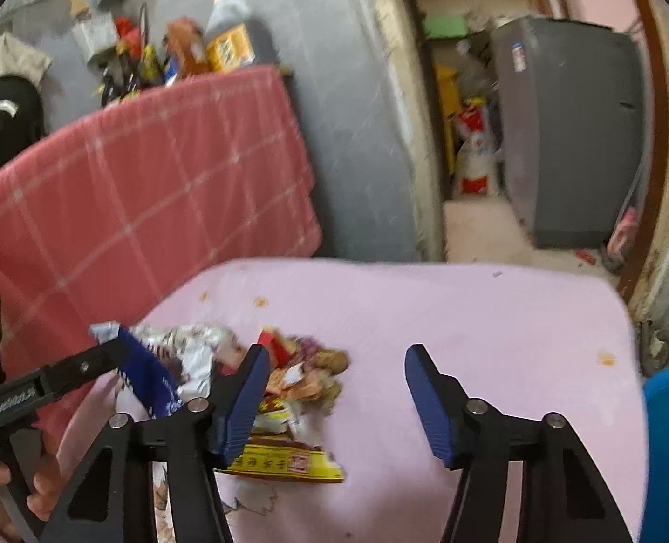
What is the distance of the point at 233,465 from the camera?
10.0 cm

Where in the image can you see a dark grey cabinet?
(570, 128)

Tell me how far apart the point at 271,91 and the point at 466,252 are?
0.89 meters

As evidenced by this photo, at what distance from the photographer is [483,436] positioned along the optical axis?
60 mm

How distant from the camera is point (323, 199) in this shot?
69.5 cm

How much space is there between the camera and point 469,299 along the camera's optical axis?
0.615 ft

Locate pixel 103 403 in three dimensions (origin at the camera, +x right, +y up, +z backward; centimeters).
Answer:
(-21.3, -12.0, -17.8)

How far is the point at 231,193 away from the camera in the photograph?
1.340 feet

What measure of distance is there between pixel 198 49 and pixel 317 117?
324mm

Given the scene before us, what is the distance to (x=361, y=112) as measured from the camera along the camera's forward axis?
20.91 inches

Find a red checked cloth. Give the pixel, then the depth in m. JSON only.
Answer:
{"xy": [141, 188], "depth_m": 0.271}

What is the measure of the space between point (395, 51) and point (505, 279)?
495mm

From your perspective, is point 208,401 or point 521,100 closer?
point 208,401

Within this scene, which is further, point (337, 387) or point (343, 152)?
point (343, 152)

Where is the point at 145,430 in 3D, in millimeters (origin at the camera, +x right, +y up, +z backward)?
(-58, -48, -63)

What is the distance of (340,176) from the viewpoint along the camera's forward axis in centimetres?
64.3

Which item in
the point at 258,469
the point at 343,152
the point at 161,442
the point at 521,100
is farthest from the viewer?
the point at 521,100

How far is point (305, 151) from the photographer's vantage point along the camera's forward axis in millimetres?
565

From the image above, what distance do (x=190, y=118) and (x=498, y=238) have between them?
44.57 inches

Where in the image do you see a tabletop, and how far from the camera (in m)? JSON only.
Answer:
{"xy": [476, 319], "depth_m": 0.170}
